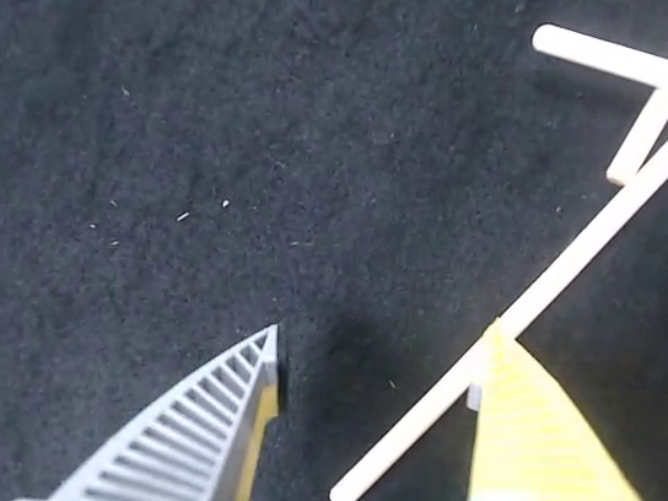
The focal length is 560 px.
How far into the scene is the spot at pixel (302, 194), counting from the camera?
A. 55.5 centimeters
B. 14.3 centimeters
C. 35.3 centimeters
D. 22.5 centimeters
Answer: B
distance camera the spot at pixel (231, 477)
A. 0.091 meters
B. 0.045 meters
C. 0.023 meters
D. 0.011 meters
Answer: A
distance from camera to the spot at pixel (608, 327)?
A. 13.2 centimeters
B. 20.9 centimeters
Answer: A
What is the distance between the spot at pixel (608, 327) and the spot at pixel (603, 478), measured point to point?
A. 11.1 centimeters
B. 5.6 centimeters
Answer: B
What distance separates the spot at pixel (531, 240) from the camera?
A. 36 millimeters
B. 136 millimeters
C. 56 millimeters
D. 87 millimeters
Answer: B
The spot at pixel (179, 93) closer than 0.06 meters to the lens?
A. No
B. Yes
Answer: A
